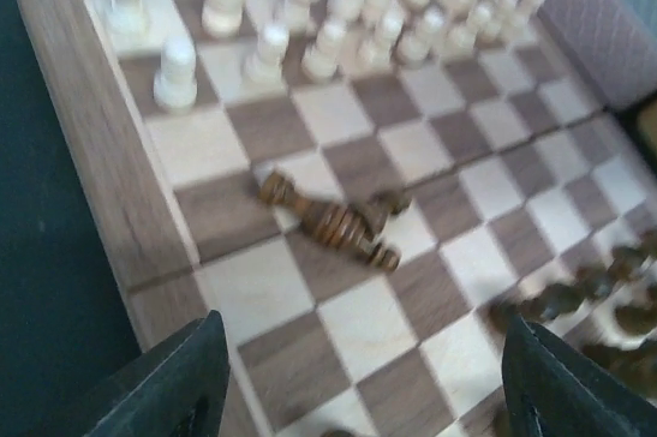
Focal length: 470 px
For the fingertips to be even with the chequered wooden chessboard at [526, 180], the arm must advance fifteen centimetres.
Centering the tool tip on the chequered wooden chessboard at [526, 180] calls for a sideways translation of eight centimetres right.
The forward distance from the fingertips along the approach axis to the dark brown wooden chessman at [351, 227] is eight centimetres.
